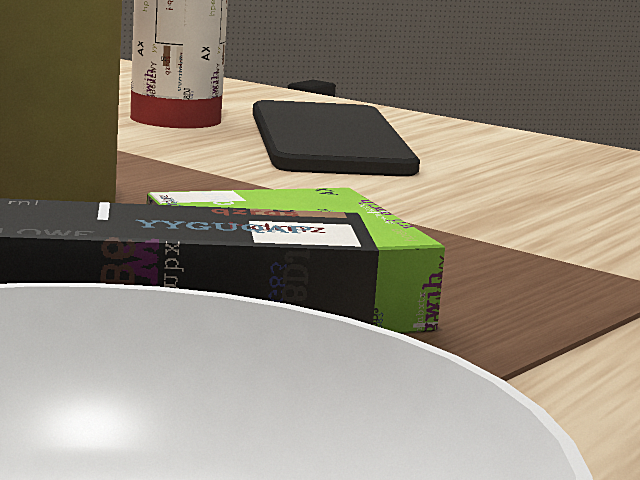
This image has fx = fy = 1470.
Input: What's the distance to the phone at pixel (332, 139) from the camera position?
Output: That's 70.4 cm.
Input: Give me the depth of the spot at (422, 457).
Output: 30.6 cm or so.
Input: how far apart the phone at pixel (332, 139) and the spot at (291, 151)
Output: Around 3.9 cm.
